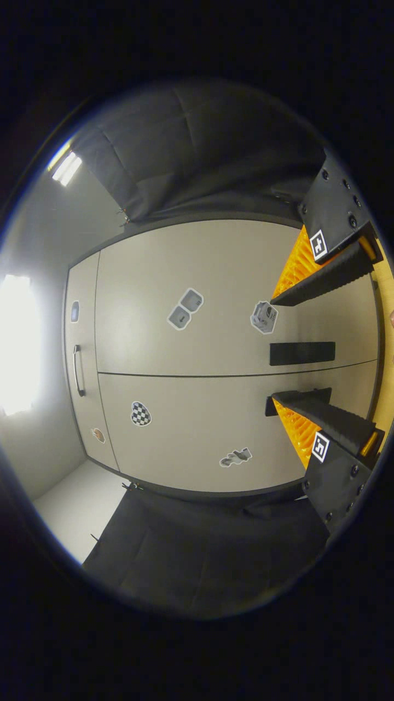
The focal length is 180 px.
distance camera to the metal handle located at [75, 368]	29 centimetres.
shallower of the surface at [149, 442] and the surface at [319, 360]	The surface at [319, 360].
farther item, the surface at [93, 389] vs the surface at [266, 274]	The surface at [93, 389].
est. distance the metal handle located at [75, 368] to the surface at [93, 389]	7 centimetres.
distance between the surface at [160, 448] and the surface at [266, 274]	35 centimetres.
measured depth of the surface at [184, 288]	25 centimetres.
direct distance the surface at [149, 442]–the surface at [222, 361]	21 centimetres.
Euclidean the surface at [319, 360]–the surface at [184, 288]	25 centimetres.
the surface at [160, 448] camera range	28 centimetres.
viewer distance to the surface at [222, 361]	25 centimetres.
